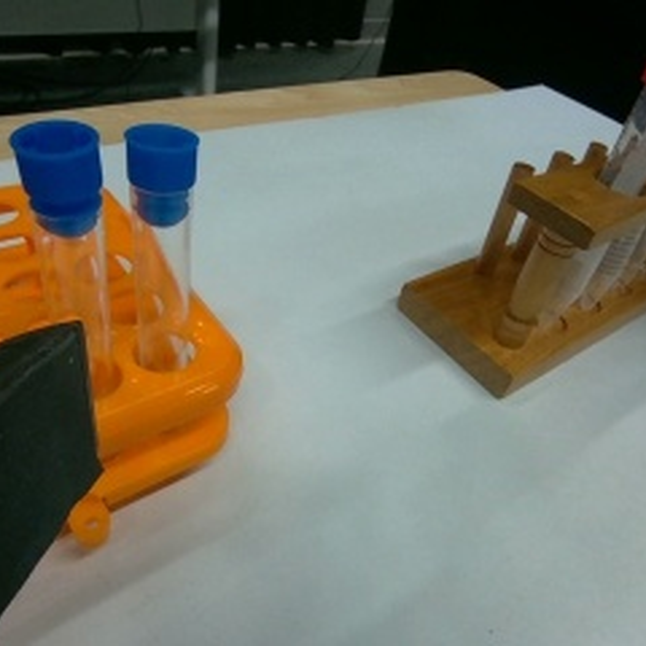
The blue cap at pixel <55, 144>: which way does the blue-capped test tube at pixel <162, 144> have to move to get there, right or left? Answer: Left
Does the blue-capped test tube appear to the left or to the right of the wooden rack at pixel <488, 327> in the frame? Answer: Left
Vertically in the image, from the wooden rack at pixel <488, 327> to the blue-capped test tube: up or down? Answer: Up
